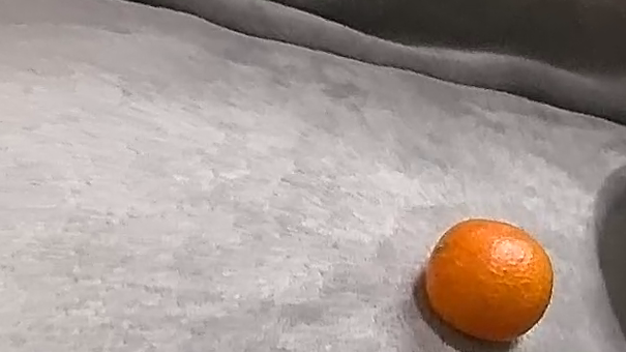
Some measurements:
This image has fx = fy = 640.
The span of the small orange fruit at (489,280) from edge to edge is 1.4 inches.
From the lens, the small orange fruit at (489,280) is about 6.7 inches away.
